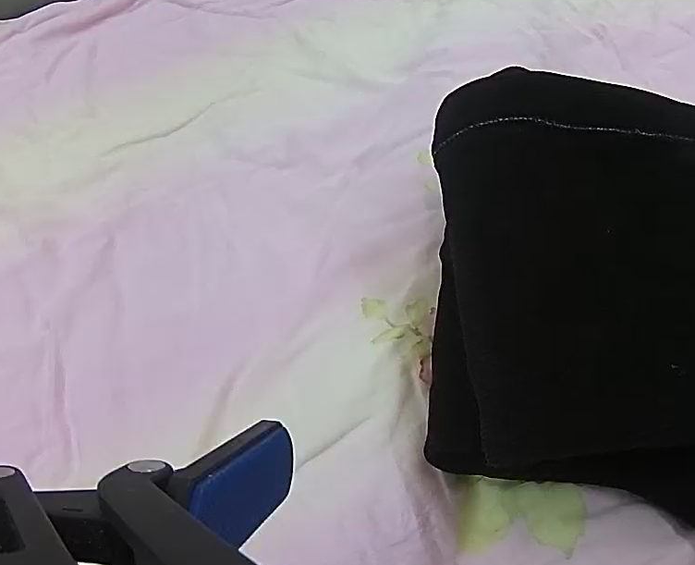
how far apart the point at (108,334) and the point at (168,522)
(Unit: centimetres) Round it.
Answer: 41 centimeters
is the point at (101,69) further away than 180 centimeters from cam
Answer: no
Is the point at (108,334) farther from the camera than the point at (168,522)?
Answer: yes
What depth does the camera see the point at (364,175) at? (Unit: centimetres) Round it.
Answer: 53 centimeters
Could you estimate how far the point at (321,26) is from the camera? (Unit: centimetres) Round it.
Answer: 72 centimeters
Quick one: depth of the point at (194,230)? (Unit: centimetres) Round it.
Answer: 53 centimeters
